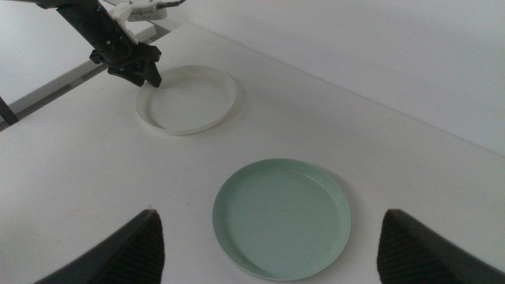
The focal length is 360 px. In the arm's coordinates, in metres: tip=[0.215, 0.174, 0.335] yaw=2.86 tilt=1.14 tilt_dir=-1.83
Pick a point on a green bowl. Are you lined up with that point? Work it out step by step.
Green bowl: pixel (282, 217)
Spot straight below the gripper: below the image
Error right in the image: about 0.019 m
Error up in the image: about 0.218 m
Image right, in the arm's axes = (cos(yaw), sin(yaw)) = (cos(2.86), sin(2.86)) = (-0.961, 0.278)
Image up, in the arm's axes = (-sin(yaw), cos(yaw)) = (-0.278, -0.961)
Move = error right * image right + error up * image up = 0.019 * (-0.961, 0.278) + 0.218 * (-0.278, -0.961) = (-0.079, -0.204) m
Goal = tip + move = (0.215, 0.174) + (-0.079, -0.204) = (0.136, -0.030) m
Distance to move = sqrt((-0.079)^2 + (-0.204)^2) = 0.219 m
Lined up (within 0.02 m)? 0.219 >= 0.02, so no
